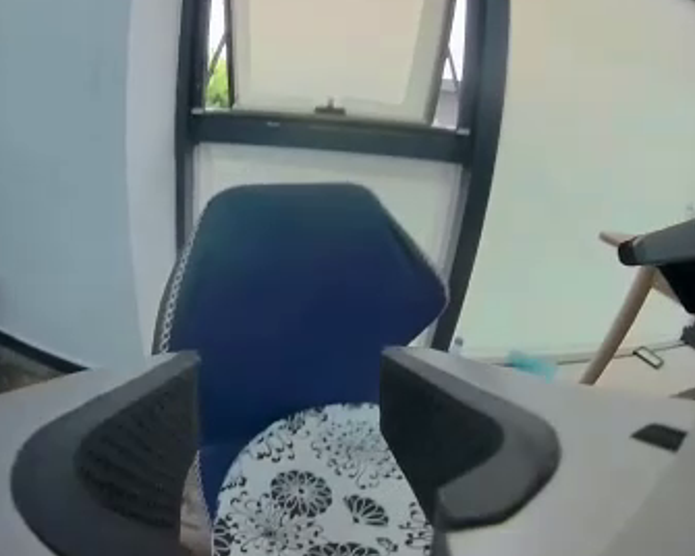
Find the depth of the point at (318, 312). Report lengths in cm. 44.4cm.
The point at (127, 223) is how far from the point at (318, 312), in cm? 52.3cm.
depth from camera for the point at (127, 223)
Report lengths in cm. 60.9cm.
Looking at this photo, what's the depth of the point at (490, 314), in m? 1.146m.
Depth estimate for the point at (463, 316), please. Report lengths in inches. 44.7in.
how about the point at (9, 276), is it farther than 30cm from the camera Yes.
